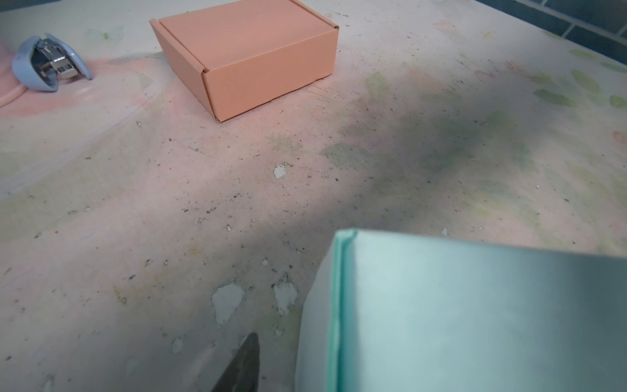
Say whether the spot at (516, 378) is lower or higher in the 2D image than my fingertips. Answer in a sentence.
The spot at (516, 378) is lower in the 2D image.

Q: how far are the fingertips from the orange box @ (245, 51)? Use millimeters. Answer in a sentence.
The distance from the fingertips to the orange box @ (245, 51) is 214 mm.

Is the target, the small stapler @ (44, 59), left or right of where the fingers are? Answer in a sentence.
The side of the gripper that the small stapler @ (44, 59) is on is the left.

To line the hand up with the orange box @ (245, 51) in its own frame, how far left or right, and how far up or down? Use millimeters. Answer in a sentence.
In gripper coordinates, pointing the fingers straight at the orange box @ (245, 51) calls for a shift of 49 mm to the left and 120 mm up.

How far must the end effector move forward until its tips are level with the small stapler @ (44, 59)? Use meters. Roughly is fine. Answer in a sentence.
The fingertips would come level with the small stapler @ (44, 59) after a forward move of 0.19 m.

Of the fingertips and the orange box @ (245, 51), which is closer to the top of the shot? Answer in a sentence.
The orange box @ (245, 51) is nearer the top of the shot than the fingertips.

